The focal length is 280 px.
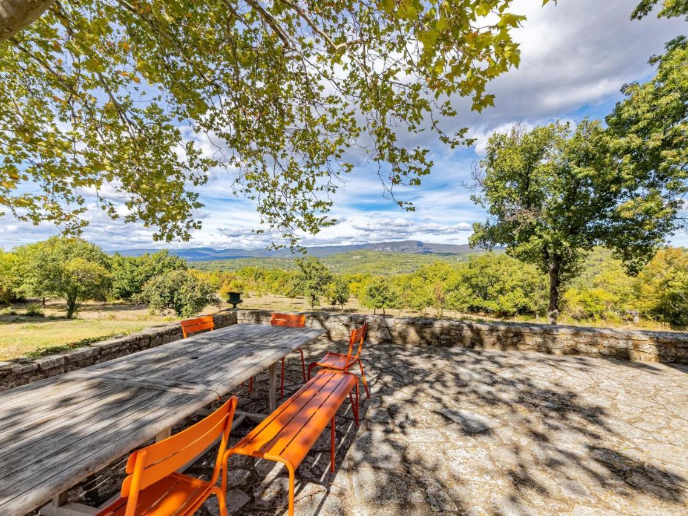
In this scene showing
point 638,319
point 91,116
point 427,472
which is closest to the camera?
point 427,472

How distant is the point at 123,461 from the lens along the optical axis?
2.47 meters

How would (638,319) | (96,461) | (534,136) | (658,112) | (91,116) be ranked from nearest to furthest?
(96,461) → (91,116) → (658,112) → (534,136) → (638,319)

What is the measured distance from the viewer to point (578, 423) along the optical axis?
125 inches

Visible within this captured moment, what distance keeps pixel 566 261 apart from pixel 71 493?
17.0 metres

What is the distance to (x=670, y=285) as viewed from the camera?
20.9 meters

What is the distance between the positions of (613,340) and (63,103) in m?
10.4

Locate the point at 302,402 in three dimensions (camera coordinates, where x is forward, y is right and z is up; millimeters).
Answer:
(2350, -353, -1218)

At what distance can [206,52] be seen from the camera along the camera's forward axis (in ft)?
13.9

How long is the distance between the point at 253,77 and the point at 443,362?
5.54 m

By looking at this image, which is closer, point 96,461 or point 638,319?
point 96,461

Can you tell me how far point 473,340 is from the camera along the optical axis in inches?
233

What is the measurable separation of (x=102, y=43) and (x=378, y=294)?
4019 centimetres

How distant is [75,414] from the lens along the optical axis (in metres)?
1.56

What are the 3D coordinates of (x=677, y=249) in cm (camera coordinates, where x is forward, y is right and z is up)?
(2375, 2781, 70)

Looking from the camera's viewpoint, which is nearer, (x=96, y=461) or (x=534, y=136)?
(x=96, y=461)

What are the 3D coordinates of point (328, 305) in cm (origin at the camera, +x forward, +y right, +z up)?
(5462, -299, -923)

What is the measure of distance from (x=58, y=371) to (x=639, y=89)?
15468mm

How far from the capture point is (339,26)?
13.1 ft

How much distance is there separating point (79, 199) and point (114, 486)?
5.28 meters

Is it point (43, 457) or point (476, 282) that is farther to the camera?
point (476, 282)

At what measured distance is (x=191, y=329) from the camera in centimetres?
382

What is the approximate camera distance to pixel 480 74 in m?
2.17
